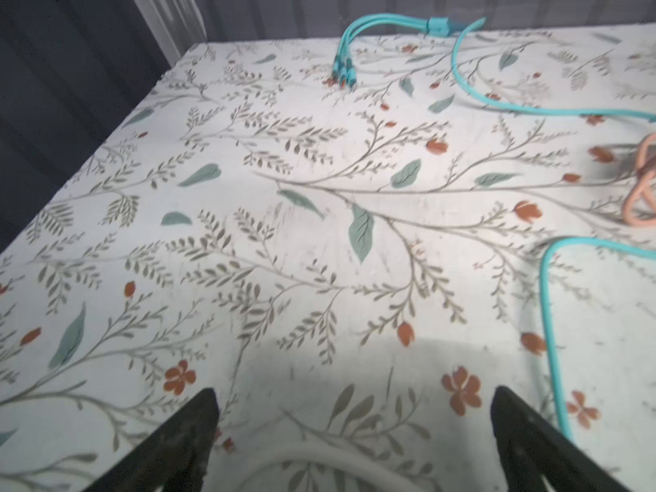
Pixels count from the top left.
Find the depth of the surface at 441,90. (Unit: centimeters) Answer in a sentence.
The surface at 441,90 sits about 23.1 centimetres away.
what depth is the surface at 622,51 at
(Unit: centimeters) Answer in a sentence.
I'd estimate 22.4 centimetres.
Compared to the surface at 385,422, how much farther from the lens is the surface at 383,27 in centimeters? Answer in a sentence.
The gap is 19.2 centimetres.
40 centimetres — is the surface at 25,127 closer than that to the camera?
yes
Okay, the surface at 398,179 versus the surface at 566,310: which one's closer to the camera? Tell me briefly.
Closer: the surface at 566,310
